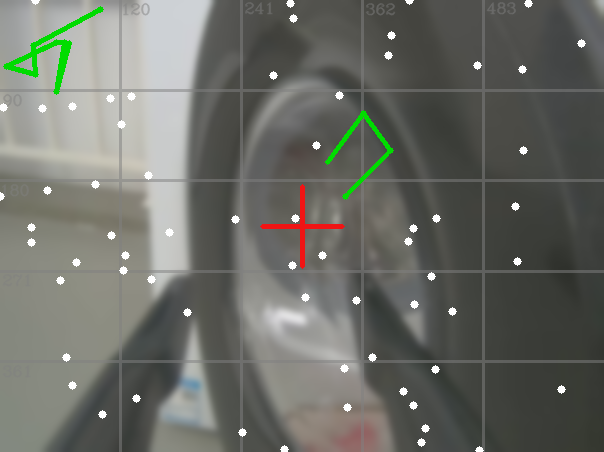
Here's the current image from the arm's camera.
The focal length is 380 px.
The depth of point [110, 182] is 1.5 m.
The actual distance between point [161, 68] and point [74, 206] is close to 1.1 m.
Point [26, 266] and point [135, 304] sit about 0.4 m from each other.
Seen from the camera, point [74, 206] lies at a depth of 1.3 m.
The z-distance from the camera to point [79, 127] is 1.4 m.
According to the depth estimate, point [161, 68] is 0.4 m from the camera.
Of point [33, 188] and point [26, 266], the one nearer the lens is point [26, 266].
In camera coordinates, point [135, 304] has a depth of 1.0 m.
